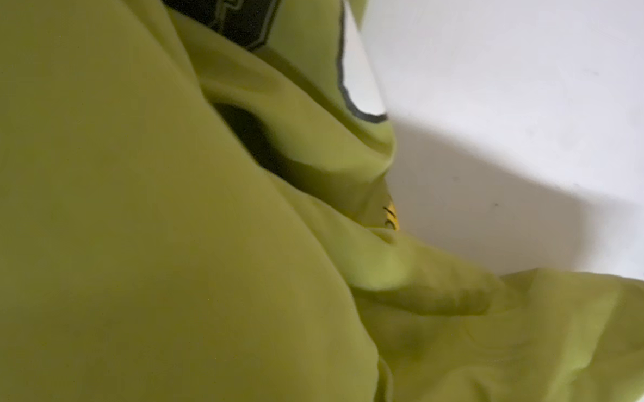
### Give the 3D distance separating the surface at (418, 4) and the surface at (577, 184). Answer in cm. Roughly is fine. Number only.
13

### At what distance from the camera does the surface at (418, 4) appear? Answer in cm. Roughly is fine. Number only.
18

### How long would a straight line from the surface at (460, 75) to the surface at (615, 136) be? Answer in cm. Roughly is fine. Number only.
11

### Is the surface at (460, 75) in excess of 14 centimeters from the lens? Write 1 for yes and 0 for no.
1

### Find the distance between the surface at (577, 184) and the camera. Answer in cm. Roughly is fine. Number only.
20

